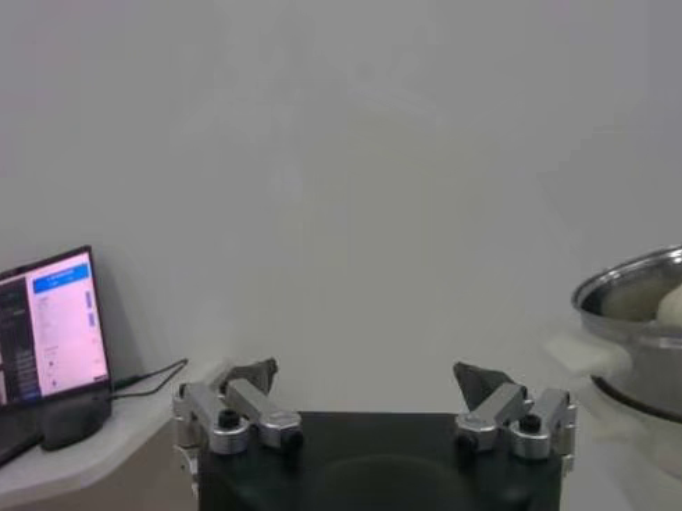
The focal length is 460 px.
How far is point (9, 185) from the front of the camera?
0.844m

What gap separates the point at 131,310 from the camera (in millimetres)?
824

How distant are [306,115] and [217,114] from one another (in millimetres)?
152

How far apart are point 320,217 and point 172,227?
0.858ft

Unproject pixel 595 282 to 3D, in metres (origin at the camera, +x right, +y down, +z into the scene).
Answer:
(0.270, 0.029, 0.478)

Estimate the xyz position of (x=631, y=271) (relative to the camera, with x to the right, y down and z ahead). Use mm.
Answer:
(319, 18, 492)

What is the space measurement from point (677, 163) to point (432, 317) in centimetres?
41.4

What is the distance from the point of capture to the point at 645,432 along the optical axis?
0.347 m

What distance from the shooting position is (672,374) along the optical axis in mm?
310

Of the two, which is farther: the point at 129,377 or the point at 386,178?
the point at 129,377

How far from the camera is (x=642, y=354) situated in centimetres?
32.7

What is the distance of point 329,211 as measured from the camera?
738 millimetres

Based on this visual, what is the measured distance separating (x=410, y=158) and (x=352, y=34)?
0.213 metres

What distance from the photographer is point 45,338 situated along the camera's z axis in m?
0.799

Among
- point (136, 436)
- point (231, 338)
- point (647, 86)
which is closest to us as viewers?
point (136, 436)

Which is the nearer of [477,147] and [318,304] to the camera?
[477,147]

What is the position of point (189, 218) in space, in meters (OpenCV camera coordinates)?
(-0.258, -0.063, 0.785)

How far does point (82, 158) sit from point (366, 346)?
1.953ft

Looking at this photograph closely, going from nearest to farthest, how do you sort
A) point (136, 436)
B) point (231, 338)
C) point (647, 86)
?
point (136, 436), point (647, 86), point (231, 338)

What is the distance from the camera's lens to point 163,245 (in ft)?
2.624

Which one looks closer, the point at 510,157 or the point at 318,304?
the point at 510,157

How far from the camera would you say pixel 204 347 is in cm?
80.3

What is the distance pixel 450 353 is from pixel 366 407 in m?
0.169
